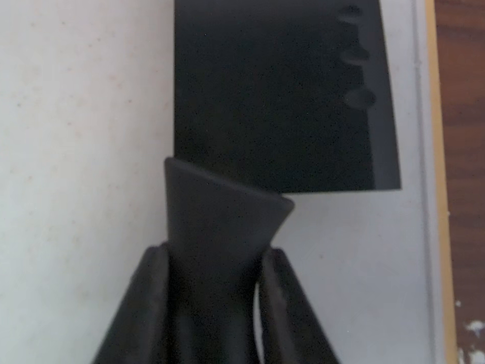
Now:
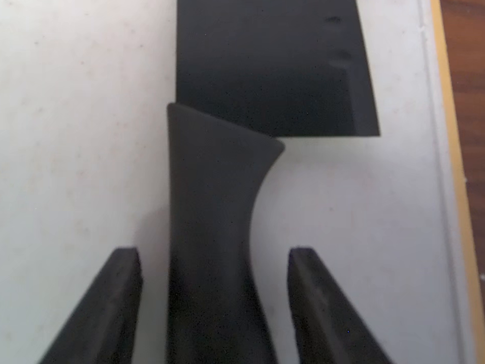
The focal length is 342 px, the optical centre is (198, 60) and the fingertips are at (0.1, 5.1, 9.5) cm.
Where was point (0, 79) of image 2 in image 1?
out of view
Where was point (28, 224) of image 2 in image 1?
[29, 293]
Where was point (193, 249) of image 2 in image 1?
[192, 316]
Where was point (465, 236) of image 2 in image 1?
[445, 270]
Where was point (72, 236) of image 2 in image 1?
[73, 301]
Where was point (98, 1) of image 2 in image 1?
[81, 53]
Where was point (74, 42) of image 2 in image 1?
[58, 102]
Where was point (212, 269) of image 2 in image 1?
[209, 329]
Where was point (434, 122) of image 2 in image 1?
[423, 162]
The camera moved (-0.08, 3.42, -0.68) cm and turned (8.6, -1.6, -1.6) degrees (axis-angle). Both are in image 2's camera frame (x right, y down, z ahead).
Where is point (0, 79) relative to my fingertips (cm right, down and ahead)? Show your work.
Same point in image 1: out of view, so can't triangulate
Estimated depth ≈ 11.2 cm
Right of the camera = (x - centre x) · depth / focal length = (0 - 198) · 11.2 / 342 = -6.5 cm
Down from the camera = (y - centre y) · depth / focal length = (79 - 60) · 11.2 / 342 = 0.6 cm
From the fingertips = (right, down, depth) - fingertips = (-6.5, 0.6, 11.2) - (0.1, 5.1, 9.5) = (-6.6, -4.5, 1.7) cm
Between the fingers? no
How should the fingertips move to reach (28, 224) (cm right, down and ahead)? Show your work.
Same point in image 1: (29, 293)
Lens distortion: small
Without the rotation = (29, 293) rotated by (-8.6, 1.6, 1.6) degrees = (13, 367)
Disparity in y = 367 - 224 = 143 px
Pixels from centre = 367 - 60 = 307 px
Depth = (focal length · move down - pixels from centre · move ahead) / disparity = (342 · 3.42 - 307 · (-0.68)) / 143 = (1169.64 - (-208.76)) / 143 = 1378.4 / 143 = 9.6 cm
Right of the camera ≈ -4.8 cm
Down from the camera ≈ 4.3 cm
From the fingertips = (right, down, depth) - fingertips = (-4.8, 4.3, 9.6) - (0.1, 5.1, 9.5) = (-4.9, -0.8, 0.1) cm
Between the fingers? maybe
